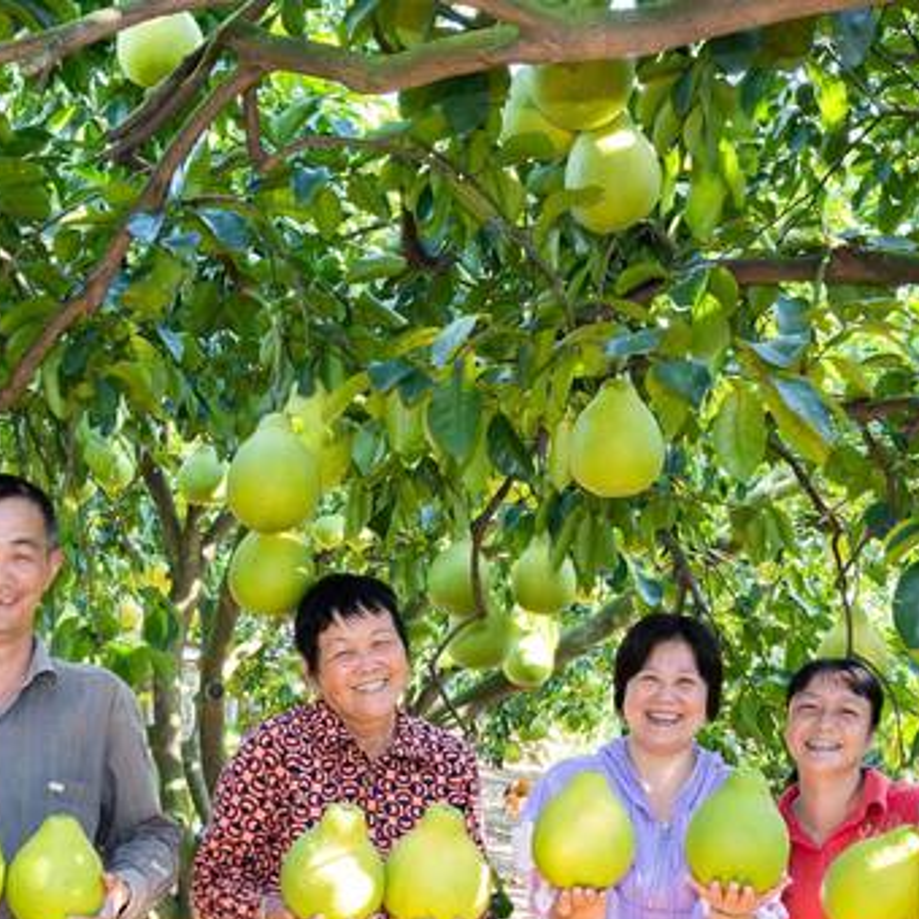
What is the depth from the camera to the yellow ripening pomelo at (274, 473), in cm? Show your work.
Edge pixels: (273, 414), (273, 533)
True size across the view ~ 17.9 cm
Size in pixels = 533 - 414 = 119 px
Focal length ~ 1530 px
Depth = focal length * true size / size in pixels = 1530 * 17.9 / 119 = 230.1 cm
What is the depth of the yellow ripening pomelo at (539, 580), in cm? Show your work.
Edge pixels: (541, 537), (541, 614)
True size across the view ~ 16.7 cm
Size in pixels = 614 - 537 = 77 px
Depth = focal length * true size / size in pixels = 1530 * 16.7 / 77 = 331.8 cm
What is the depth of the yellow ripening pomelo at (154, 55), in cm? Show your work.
Edge pixels: (120, 67), (200, 27)
True size across the view ~ 17.3 cm
Size in pixels = sqrt((200 - 120)**2 + (67 - 27)**2) = 89 px
Depth = focal length * true size / size in pixels = 1530 * 17.3 / 89 = 297.4 cm
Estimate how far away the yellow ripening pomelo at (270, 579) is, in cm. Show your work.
Edge pixels: (227, 577), (313, 577)
True size across the view ~ 16.6 cm
Size in pixels = 313 - 227 = 86 px
Depth = focal length * true size / size in pixels = 1530 * 16.6 / 86 = 295.3 cm
